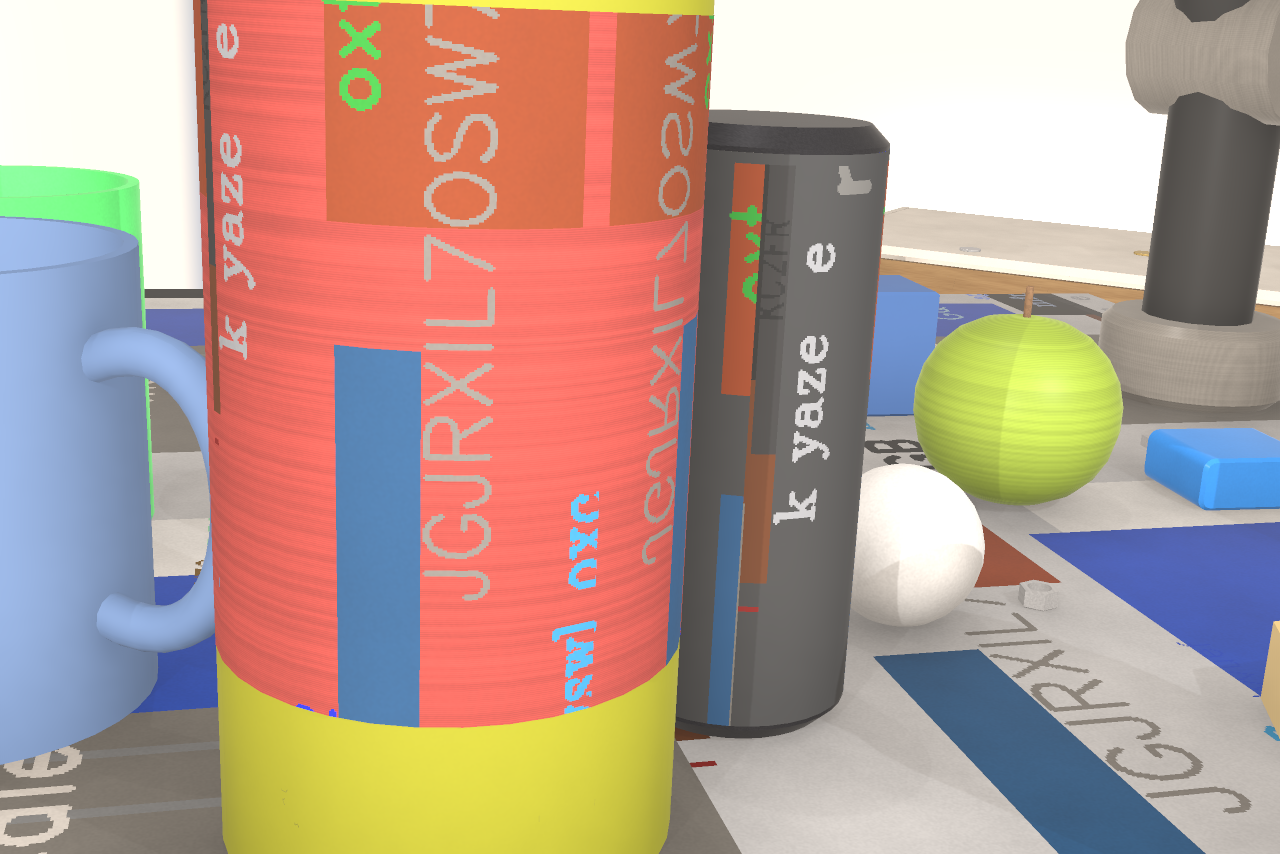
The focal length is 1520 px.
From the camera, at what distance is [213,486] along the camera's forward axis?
266 mm

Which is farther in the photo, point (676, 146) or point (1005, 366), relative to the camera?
point (1005, 366)

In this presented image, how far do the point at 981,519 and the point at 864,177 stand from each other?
21.1 centimetres

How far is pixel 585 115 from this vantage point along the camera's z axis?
23.0 cm

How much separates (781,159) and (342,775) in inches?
5.62

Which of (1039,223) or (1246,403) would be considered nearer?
(1246,403)

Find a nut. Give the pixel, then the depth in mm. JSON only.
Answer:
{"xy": [1038, 595], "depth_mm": 417}

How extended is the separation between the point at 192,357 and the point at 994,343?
27.3 cm

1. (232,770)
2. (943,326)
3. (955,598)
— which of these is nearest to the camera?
(232,770)

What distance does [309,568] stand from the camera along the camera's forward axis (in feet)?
0.811

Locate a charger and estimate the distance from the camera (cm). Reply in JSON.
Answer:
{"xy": [1216, 466], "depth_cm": 50.6}

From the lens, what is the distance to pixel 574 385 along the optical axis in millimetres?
242

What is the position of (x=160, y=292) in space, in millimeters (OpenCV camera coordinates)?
(-1495, -419, 4732)

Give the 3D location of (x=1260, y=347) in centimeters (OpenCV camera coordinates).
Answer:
(25.8, -3.3, 63.1)

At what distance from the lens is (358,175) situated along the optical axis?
22.7 cm

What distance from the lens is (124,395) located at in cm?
32.1

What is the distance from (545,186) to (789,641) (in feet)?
0.450

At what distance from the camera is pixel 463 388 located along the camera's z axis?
23.5cm

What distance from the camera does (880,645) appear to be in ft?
1.281
